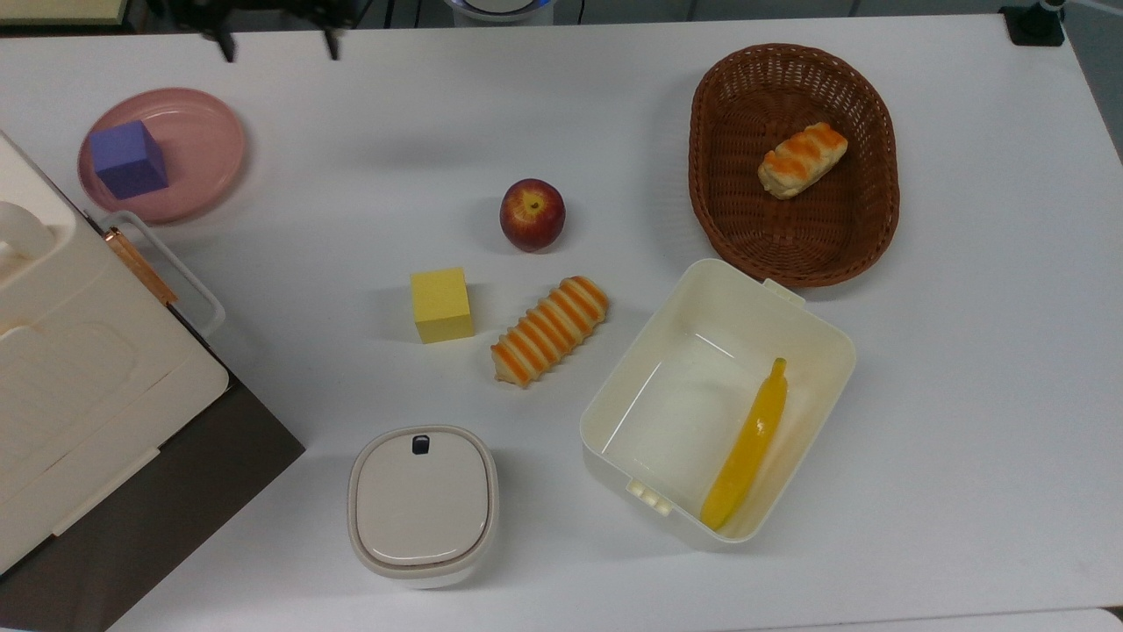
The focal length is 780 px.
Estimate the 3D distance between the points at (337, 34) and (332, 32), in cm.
0.5
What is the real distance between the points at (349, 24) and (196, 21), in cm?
12.6
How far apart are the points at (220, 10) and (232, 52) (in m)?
0.062
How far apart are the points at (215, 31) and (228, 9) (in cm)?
3.6
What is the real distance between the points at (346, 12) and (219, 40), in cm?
11.8
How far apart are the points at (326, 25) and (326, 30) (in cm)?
0.7
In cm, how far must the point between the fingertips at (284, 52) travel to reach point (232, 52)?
4.4
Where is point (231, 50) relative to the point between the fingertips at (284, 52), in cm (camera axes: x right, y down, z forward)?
-4.2, 0.3, -1.3
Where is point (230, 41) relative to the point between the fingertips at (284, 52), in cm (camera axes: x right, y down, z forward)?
-4.2, -0.4, -1.6
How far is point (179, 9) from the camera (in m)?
0.632
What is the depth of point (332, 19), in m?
0.657
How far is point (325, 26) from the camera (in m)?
0.659
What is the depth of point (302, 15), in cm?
63.9
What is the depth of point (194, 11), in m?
0.649
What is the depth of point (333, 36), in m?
0.677
